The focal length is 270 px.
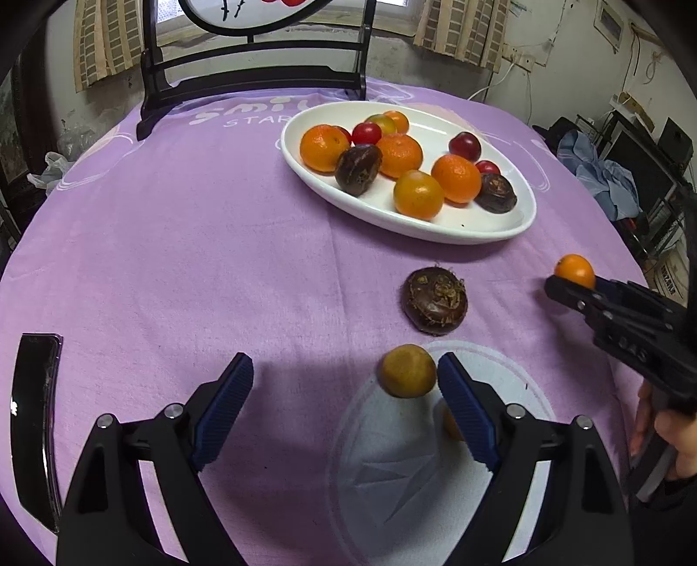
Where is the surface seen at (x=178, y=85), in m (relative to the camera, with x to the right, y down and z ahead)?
(-0.272, -0.330, 0.279)

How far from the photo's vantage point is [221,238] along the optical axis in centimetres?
17.2

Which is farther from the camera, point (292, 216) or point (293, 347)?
point (292, 216)

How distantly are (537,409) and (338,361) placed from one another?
0.450 feet

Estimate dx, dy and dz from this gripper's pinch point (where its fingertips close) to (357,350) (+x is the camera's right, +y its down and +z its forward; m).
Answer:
(0.007, 0.000, 0.011)

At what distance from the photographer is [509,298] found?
0.17 m

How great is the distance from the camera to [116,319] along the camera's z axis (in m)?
0.13

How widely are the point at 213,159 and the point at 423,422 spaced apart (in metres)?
0.28

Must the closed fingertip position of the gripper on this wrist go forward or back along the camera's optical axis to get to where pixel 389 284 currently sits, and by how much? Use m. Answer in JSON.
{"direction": "forward", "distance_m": 0.037}

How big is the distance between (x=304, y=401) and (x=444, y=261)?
0.14 meters

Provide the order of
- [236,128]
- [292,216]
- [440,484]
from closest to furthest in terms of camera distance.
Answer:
[440,484] → [292,216] → [236,128]

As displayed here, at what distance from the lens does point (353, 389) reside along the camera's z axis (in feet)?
0.43

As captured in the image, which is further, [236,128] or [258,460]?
[236,128]

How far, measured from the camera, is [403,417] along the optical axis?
0.12 metres

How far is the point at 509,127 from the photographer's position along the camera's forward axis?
0.39 meters

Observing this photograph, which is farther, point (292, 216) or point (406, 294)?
point (292, 216)

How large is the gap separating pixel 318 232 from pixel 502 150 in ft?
1.10

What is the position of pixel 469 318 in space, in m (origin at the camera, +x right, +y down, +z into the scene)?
(0.082, 0.021, 0.161)

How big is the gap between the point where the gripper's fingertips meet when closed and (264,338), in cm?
4.5

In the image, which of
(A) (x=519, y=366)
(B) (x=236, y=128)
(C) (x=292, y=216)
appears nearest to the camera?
(A) (x=519, y=366)

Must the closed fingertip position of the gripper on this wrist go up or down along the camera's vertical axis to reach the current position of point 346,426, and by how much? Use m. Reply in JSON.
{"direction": "down", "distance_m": 0.034}

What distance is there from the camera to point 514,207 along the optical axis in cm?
21.5

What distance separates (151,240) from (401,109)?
327 mm

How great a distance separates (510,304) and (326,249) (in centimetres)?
14.2

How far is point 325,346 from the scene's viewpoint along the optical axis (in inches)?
5.54

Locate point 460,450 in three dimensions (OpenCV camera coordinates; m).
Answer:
(0.062, 0.088, 0.115)

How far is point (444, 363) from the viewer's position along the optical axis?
10.9cm
